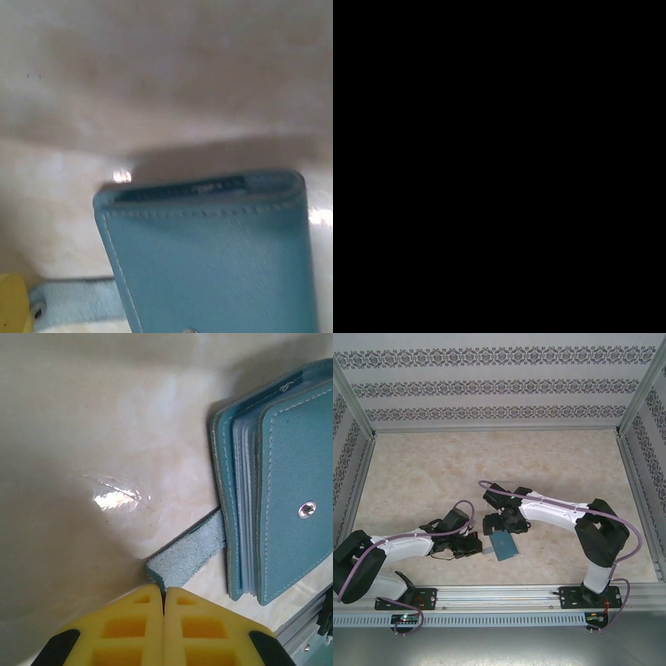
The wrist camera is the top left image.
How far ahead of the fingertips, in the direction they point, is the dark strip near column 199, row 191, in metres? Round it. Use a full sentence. The approach-axis offset between the TCP and the dark strip near column 199, row 191 is 0.03 m.
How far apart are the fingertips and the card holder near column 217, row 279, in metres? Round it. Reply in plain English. Straight-line range from the fingertips to the card holder near column 217, row 279: 0.02 m.
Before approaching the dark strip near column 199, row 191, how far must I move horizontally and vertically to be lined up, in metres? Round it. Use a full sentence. In its own frame, the gripper should go toward the dark strip near column 199, row 191 by 0.00 m to the left and 0.01 m up.
